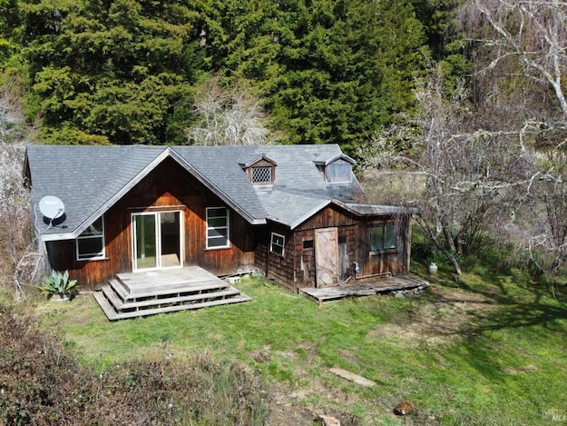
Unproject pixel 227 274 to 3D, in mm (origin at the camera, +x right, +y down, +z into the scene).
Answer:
(-1843, 2021, 16467)

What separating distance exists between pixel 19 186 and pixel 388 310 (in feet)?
48.1

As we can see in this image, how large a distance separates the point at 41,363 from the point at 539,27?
37.1ft

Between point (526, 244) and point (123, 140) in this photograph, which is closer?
point (526, 244)

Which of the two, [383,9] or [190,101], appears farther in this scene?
[383,9]

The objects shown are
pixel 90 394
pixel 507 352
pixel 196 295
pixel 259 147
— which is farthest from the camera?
pixel 259 147

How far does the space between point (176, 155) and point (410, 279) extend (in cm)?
862

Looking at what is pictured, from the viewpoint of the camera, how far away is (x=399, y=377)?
1009 cm

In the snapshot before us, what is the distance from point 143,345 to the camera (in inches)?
430

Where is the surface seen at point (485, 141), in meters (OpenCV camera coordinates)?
(6.21, -2.20, 15.44)

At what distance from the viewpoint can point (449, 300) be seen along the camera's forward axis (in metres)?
15.5

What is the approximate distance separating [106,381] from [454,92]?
16545 millimetres

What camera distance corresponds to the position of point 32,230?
55.2 feet

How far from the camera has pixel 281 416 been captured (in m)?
8.29

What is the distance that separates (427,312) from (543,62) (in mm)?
7111

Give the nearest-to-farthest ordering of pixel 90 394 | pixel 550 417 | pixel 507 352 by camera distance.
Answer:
1. pixel 90 394
2. pixel 550 417
3. pixel 507 352

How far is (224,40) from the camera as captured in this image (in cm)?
3112

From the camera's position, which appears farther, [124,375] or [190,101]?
[190,101]

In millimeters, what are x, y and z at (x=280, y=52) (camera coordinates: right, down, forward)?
(-184, -10814, 33843)

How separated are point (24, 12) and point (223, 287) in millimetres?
20963

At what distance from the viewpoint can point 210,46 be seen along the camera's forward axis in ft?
104

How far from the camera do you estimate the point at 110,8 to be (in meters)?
27.0

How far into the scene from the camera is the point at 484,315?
14.3 meters
